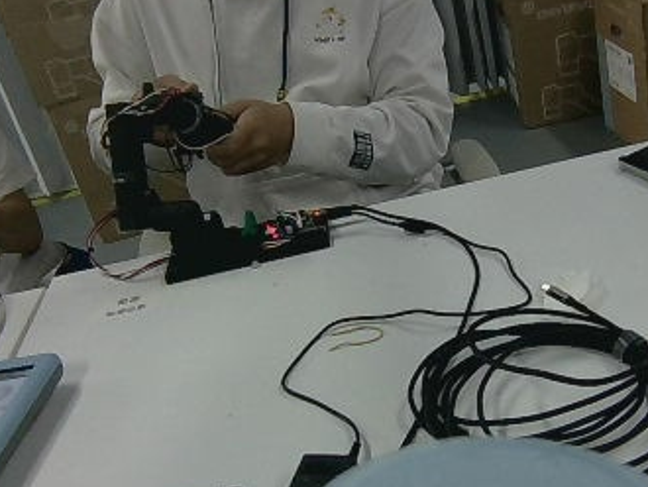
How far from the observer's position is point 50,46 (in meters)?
2.807

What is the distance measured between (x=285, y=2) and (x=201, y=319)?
0.602 m

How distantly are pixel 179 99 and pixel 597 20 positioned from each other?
1.971 meters

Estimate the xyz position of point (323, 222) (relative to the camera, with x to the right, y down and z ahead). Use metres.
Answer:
(-0.001, -0.024, 1.105)

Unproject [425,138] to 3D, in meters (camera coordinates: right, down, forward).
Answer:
(0.161, -0.166, 1.449)

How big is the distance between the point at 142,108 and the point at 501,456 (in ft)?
3.367

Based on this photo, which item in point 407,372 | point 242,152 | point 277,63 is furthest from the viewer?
point 277,63

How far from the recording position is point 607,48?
107.60 inches

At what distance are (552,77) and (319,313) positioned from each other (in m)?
2.251

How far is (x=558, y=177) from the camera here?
108.6 cm

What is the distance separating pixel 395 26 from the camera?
1.439 metres

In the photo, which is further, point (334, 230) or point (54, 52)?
point (54, 52)

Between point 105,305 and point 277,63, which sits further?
point 277,63

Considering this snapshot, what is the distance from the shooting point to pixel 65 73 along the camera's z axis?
2847 millimetres

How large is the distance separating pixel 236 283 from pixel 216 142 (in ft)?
0.759

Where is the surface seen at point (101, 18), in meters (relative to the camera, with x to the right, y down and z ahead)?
(-0.346, -0.351, 1.495)

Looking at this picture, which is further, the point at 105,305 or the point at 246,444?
the point at 105,305

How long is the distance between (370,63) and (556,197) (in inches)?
19.15

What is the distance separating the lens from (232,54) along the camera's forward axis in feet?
4.682

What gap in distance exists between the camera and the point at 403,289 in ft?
3.141

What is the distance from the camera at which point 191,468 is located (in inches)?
31.12

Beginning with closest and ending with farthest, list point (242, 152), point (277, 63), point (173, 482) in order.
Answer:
1. point (173, 482)
2. point (242, 152)
3. point (277, 63)

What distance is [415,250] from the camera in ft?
3.350
